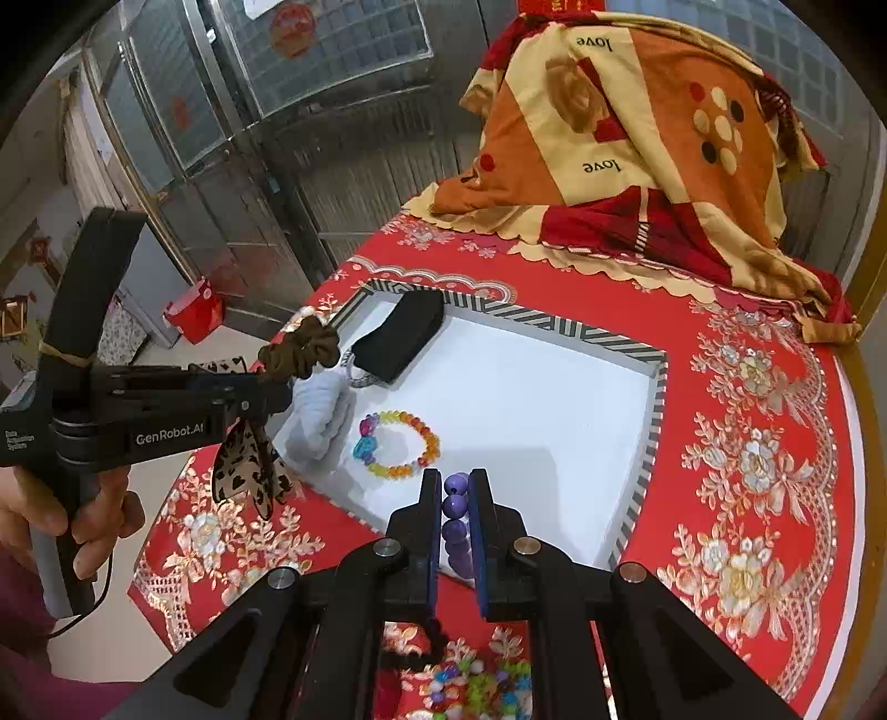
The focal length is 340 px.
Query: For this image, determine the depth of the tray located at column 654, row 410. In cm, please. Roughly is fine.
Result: Maybe 23 centimetres.
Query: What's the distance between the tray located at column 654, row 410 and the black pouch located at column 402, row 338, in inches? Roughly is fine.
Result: Around 9 inches, point to point.
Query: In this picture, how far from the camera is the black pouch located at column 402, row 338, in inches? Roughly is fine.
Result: Close to 13 inches.
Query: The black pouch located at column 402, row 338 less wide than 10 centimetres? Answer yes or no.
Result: yes
